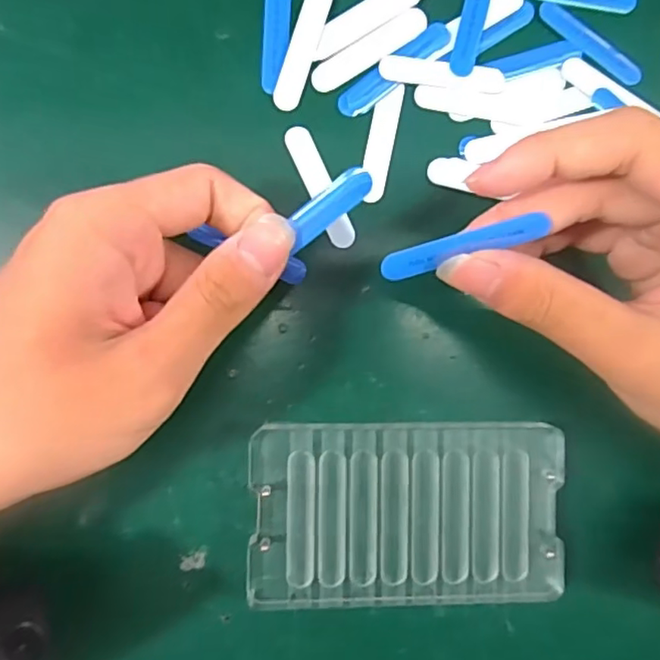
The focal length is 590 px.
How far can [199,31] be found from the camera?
0.24 metres

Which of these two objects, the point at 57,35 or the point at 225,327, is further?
the point at 57,35

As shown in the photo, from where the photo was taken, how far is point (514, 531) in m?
0.23

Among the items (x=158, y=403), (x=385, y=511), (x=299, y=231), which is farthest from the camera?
(x=385, y=511)

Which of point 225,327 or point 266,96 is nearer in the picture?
point 225,327

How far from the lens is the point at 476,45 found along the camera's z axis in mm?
236

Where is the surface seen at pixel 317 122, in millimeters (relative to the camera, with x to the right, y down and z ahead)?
(-4, -83, 236)

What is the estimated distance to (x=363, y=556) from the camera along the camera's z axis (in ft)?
0.74

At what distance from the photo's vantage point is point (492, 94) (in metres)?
0.24

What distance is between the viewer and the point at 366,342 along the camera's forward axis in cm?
23.8

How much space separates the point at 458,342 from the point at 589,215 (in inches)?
3.19

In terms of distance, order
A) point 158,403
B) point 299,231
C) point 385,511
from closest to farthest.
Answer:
point 158,403, point 299,231, point 385,511

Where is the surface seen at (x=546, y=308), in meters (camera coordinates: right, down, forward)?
(0.064, -0.006, 0.171)

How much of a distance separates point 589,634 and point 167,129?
27.0 cm

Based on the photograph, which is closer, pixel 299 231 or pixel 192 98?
pixel 299 231

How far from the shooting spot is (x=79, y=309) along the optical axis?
0.16m

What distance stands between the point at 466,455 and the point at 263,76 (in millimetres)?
169

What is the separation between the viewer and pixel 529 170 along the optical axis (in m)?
0.16

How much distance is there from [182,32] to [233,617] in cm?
23.0

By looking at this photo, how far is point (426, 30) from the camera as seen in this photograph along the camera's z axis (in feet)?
0.78

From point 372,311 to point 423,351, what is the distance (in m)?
0.03

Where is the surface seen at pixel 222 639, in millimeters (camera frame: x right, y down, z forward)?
(-41, 120, 234)

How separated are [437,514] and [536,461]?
0.04 meters
